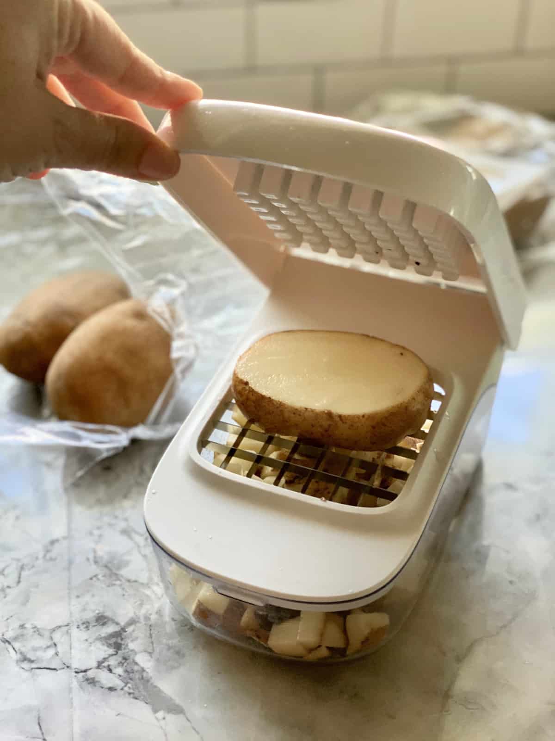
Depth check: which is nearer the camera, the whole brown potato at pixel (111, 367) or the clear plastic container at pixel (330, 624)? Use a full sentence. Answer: Of the whole brown potato at pixel (111, 367) and the clear plastic container at pixel (330, 624), nearest the camera position is the clear plastic container.
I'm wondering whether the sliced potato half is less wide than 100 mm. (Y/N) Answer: Y
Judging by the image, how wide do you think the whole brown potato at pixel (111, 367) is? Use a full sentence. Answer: The physical width of the whole brown potato at pixel (111, 367) comes out to 58 mm.
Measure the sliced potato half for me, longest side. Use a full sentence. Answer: The overall length of the sliced potato half works out to 88 mm.
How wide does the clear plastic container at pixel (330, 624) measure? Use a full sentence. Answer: The estimated width of the clear plastic container at pixel (330, 624) is 104 mm.
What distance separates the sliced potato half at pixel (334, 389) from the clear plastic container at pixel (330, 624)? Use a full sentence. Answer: The segment joining the sliced potato half at pixel (334, 389) and the clear plastic container at pixel (330, 624) has a length of 102 mm.
